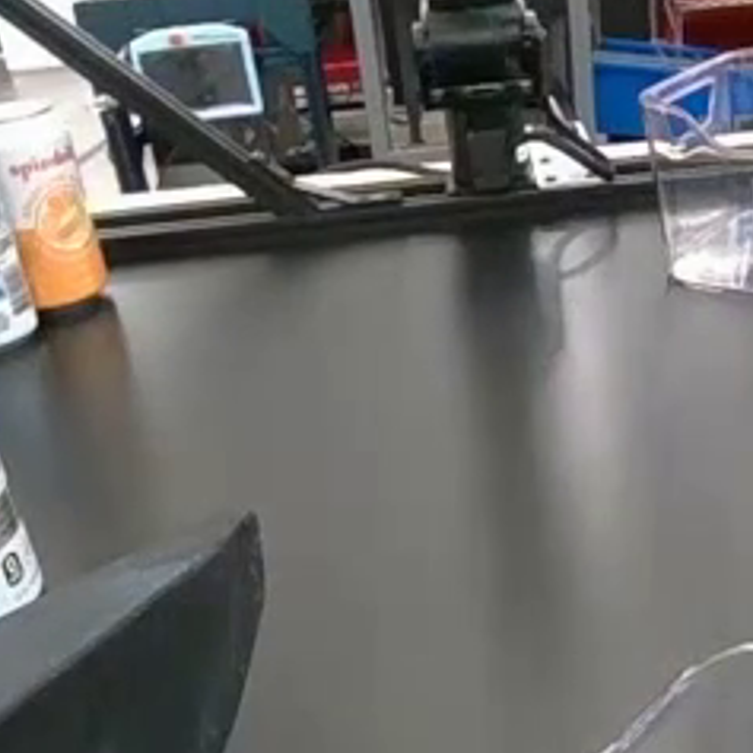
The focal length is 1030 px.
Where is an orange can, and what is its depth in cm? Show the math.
Position in the image: (33, 160)
Endpoints: (15, 102), (71, 307)
Apparent size = sqrt((71 - 15)^2 + (307 - 102)^2) = 213 px
True size ≈ 12.8 cm
Distance = focal length * true size / apparent size = 1030 * 12.8 / 213 = 61.9 cm
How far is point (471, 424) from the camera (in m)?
0.48
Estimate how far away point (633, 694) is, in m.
0.32
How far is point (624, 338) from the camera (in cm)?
55.8
